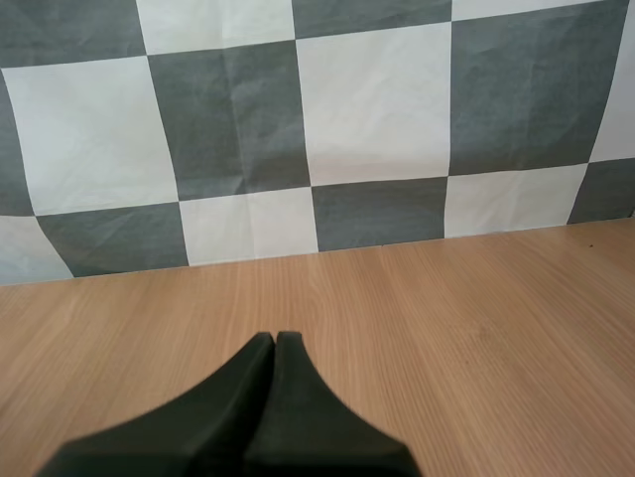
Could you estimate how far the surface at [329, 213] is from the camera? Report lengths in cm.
46 centimeters
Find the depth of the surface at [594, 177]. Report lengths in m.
0.44 meters
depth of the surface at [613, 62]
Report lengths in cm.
38 centimeters
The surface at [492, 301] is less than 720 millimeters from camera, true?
Yes
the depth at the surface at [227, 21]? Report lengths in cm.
39 centimeters
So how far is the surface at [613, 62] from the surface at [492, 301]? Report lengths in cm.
27 centimeters
